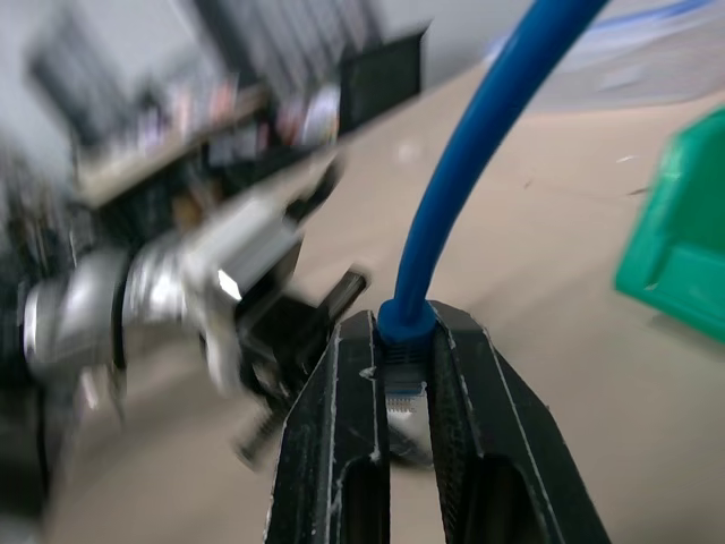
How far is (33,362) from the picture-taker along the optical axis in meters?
0.249

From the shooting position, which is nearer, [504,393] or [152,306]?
[504,393]

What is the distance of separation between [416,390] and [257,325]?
112 millimetres

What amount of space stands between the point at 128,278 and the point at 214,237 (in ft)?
0.356

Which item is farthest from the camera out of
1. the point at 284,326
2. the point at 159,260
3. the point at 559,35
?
the point at 159,260

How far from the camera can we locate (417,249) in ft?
0.226

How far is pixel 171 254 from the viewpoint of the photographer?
0.256 m

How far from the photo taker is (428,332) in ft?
0.261

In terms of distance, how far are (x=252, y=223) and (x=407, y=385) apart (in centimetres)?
12.5

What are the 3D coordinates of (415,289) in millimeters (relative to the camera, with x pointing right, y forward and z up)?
(10, 74, -3)

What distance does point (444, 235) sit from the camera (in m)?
0.068

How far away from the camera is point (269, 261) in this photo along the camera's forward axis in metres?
0.186

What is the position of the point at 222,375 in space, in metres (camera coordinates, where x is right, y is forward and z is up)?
(-0.063, 0.210, -0.049)

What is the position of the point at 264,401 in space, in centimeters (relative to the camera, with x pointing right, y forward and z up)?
(-4.3, 21.1, -6.2)

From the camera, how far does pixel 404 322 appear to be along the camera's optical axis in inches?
3.13

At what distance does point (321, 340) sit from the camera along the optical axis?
19.0 cm

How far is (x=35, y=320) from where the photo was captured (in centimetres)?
24.9

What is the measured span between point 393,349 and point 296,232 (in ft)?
0.407

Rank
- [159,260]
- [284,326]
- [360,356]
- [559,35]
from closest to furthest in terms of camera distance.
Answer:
[559,35], [360,356], [284,326], [159,260]

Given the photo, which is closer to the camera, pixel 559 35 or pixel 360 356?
pixel 559 35

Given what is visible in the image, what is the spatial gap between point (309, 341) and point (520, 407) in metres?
0.130

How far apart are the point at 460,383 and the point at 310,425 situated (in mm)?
23

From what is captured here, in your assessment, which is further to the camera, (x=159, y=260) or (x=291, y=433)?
(x=159, y=260)
